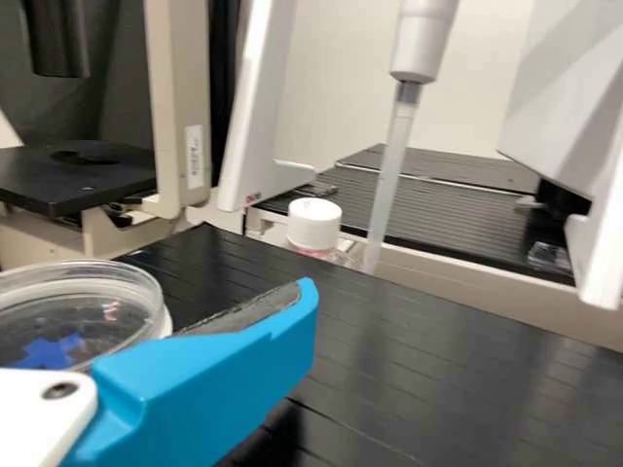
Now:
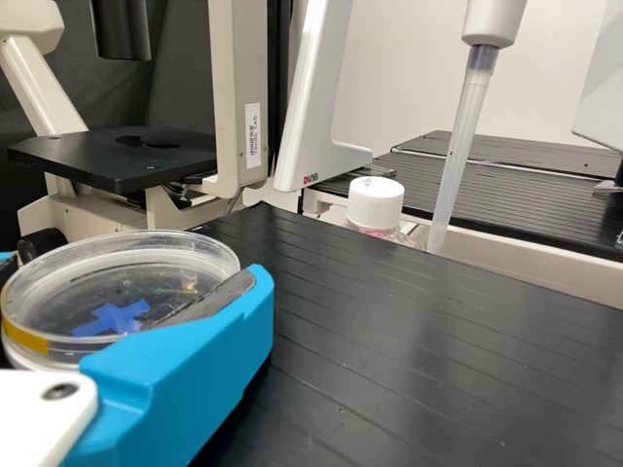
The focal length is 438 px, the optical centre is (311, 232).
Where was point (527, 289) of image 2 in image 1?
[448, 307]
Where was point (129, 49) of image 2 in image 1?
[66, 65]
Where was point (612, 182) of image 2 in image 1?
[532, 198]
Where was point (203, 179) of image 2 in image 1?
[143, 199]
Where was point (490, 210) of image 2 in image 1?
[421, 228]
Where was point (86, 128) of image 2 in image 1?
[21, 143]
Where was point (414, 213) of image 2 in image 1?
[352, 231]
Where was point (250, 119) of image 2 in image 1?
[191, 141]
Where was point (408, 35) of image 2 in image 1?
[351, 49]
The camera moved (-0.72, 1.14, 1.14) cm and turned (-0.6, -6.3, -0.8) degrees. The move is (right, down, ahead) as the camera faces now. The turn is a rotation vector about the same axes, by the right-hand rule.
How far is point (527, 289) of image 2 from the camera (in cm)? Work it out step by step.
Same point in image 1: (448, 307)
Lens distortion: small
With the camera's turn undone = (448, 307) rotated by (0.6, 6.3, 0.8) degrees = (502, 308)
Disparity in x = 502 - 527 = -25 px
Pixels from centre = 502 - 311 = 191 px
Depth = (focal length × move right - pixels from centre × move ahead) / disparity = (438 × (-0.72) - 191 × 1.14) / (-25) = (-315.36 - 217.74) / (-25) = -533.1 / (-25) = 21.3 cm
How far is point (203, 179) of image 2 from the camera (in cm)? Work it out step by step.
Same point in image 1: (143, 199)
Lens distortion: small
With the camera's turn undone = (143, 199) rotated by (0.6, 6.3, 0.8) degrees = (197, 194)
Disparity in y = 194 - 179 = 15 px
Pixels from centre = 194 - 232 = -38 px
Depth = (focal length × move down - pixels from centre × move ahead) / disparity = (438 × 1.14 - (-38) × 1.14) / 15 = (499.32 - (-43.32)) / 15 = 542.64 / 15 = 36.2 cm
